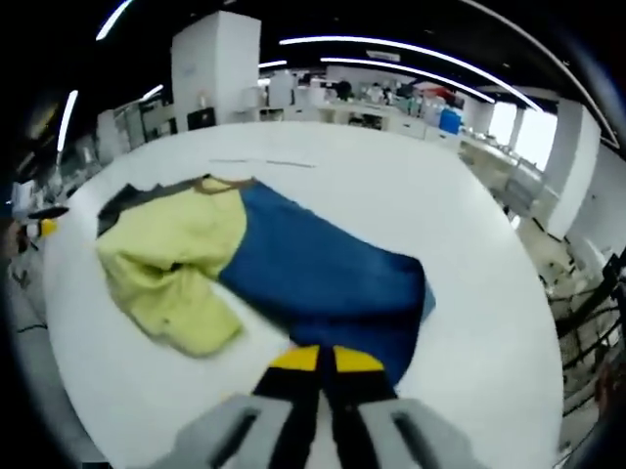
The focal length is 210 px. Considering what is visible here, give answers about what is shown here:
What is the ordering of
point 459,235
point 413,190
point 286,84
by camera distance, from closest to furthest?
point 459,235 → point 413,190 → point 286,84

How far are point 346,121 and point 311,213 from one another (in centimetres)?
464.7

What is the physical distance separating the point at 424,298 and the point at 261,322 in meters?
0.139

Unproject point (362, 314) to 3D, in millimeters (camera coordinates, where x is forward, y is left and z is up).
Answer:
(151, -32, -48)

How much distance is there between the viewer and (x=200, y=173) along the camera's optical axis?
1.288 feet

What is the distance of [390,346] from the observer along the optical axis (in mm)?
133

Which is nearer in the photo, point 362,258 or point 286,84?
point 362,258

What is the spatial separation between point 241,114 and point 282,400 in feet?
10.740

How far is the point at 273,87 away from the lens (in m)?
1.780

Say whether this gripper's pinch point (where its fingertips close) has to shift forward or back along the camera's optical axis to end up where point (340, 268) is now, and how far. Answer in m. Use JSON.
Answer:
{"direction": "forward", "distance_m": 0.068}

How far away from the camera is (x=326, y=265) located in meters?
0.199

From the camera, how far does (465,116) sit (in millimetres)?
3403

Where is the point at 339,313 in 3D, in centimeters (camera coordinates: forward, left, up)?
(15.3, -1.4, -4.7)

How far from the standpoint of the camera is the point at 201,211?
0.837 feet

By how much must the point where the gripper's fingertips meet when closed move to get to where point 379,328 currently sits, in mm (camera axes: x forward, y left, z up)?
(17, -33, -3)

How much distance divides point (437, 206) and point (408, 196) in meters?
0.057

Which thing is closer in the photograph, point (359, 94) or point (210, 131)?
point (210, 131)

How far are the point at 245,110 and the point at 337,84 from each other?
11.053ft

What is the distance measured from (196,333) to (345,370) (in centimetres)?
11.8

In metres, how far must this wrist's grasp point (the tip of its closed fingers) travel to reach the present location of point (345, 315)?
0.025

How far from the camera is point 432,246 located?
238 mm

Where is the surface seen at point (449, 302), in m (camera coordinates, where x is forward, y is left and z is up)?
(0.179, -0.133, -0.052)

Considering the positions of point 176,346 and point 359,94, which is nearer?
point 176,346

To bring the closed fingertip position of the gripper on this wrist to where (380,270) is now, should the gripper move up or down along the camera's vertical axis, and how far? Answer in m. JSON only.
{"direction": "up", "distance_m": 0.038}

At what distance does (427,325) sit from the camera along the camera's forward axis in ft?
0.526

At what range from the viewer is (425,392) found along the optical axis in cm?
11.7

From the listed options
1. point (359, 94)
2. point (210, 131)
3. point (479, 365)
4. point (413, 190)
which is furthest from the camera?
point (359, 94)
